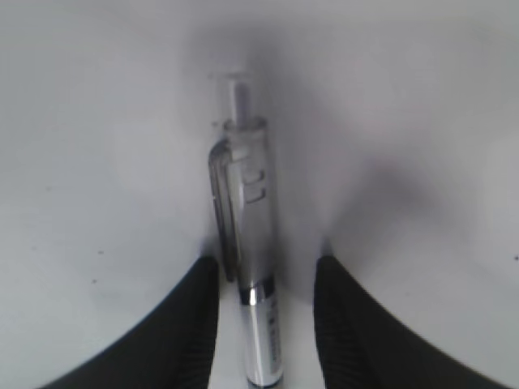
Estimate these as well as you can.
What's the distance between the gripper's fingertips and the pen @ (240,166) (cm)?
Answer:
About 4.4 cm straight-line.
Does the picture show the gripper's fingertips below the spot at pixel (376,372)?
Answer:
No.
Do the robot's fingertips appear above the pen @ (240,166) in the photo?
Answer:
No.
